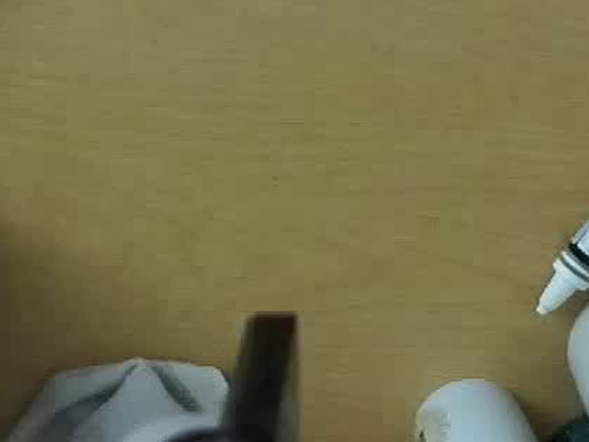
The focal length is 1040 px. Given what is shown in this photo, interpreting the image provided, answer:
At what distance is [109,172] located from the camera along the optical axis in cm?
56.8

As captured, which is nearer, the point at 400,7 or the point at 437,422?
the point at 400,7

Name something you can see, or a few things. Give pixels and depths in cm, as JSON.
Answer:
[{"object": "desk", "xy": [260, 91], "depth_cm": 55.0}, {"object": "smaller white mug", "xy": [472, 429], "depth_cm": 58.3}]

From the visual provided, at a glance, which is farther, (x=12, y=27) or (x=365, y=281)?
(x=365, y=281)

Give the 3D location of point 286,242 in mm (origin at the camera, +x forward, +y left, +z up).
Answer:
(588, 4, -12)

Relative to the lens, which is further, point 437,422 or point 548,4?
point 437,422

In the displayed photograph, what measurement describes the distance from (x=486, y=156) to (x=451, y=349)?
4.99 inches

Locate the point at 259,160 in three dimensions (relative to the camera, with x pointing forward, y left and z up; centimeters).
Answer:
(56.7, 1.8, 3.3)

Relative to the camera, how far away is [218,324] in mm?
617

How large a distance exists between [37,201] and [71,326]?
81 millimetres

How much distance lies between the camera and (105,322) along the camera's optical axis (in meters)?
0.610

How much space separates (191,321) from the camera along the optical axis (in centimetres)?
61.4

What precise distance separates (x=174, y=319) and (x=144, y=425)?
0.063 meters

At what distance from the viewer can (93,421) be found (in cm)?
61.6

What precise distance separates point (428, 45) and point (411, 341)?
0.597 ft

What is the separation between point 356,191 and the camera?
575 mm

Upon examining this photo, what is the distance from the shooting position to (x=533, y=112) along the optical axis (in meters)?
0.557

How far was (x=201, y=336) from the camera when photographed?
2.037ft
